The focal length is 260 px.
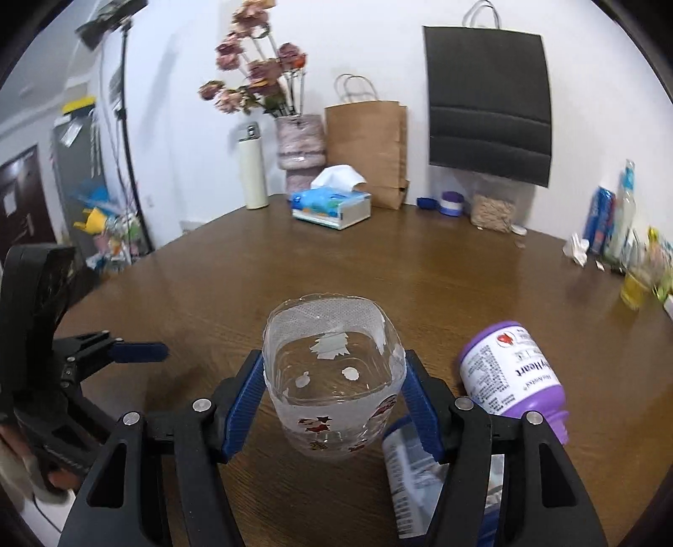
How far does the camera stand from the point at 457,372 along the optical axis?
0.194 meters

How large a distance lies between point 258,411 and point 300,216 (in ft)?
1.371

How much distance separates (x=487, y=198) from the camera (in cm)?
44.1

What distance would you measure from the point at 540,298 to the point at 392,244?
249 mm

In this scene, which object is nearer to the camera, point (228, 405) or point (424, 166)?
point (228, 405)

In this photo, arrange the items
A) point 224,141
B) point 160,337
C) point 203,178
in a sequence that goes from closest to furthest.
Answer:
1. point 160,337
2. point 224,141
3. point 203,178

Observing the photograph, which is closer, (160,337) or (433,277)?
(160,337)

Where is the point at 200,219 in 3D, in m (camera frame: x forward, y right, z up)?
(1.097, -0.632, 0.319)

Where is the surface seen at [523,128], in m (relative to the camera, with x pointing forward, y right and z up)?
(0.301, 0.341, 0.280)

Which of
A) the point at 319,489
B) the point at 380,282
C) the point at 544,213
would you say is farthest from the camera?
the point at 544,213

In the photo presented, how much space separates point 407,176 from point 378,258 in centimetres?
34.7

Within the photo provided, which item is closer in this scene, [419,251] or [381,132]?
[419,251]

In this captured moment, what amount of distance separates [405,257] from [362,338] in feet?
0.888

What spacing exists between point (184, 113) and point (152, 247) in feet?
2.012

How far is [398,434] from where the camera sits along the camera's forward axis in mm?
109

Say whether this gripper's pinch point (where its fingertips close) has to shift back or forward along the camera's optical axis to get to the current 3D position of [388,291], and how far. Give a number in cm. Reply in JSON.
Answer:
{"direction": "forward", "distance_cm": 17.2}

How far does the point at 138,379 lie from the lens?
7.57 inches

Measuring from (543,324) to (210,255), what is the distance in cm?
50.7

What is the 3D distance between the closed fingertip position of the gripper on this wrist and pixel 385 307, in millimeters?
157

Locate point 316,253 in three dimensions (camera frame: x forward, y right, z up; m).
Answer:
(0.392, -0.024, 0.048)

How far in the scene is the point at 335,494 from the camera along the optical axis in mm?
121

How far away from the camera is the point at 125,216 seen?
1.354 m

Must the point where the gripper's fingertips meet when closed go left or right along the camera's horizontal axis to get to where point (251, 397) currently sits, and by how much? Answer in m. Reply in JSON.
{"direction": "left", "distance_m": 0.031}

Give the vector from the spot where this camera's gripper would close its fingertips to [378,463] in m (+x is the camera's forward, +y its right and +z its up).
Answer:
(0.008, 0.029, -0.079)

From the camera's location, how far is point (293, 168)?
605 millimetres

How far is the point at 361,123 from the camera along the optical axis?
52.1cm

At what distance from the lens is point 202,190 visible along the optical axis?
99.3 centimetres
